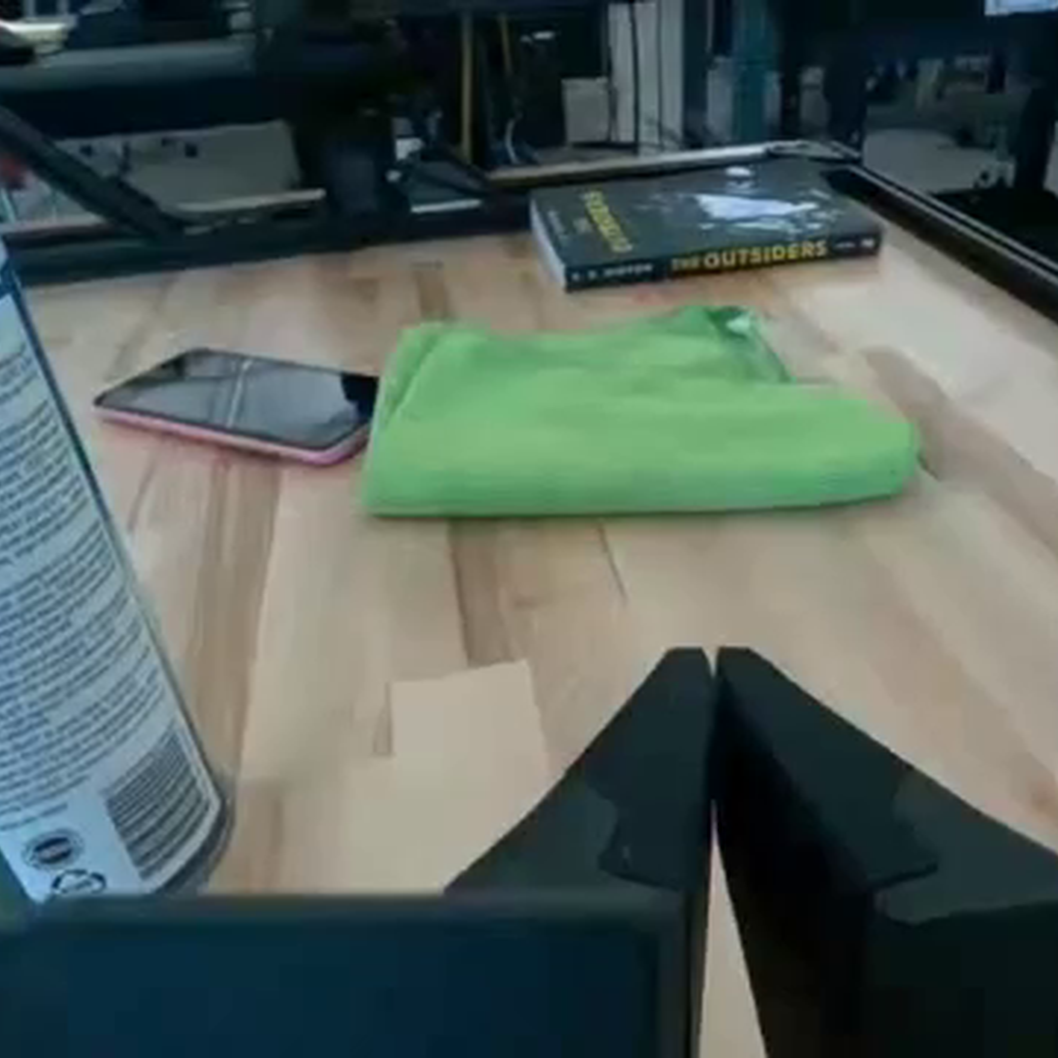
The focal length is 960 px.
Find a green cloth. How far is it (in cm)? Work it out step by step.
Position in the image: (648, 415)
Opposite edges: (374, 421), (871, 404)
Span in the image = √((871 - 374)² + (421 - 404)²) = 497 px
True span ≈ 21.3 cm
Distance from the camera = focal length × true span / span in the image = 960 × 21.3 / 497 = 41.1 cm
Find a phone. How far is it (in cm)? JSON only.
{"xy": [283, 409], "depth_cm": 45.9}
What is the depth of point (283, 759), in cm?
28.1
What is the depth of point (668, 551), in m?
0.36
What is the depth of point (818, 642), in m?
0.31
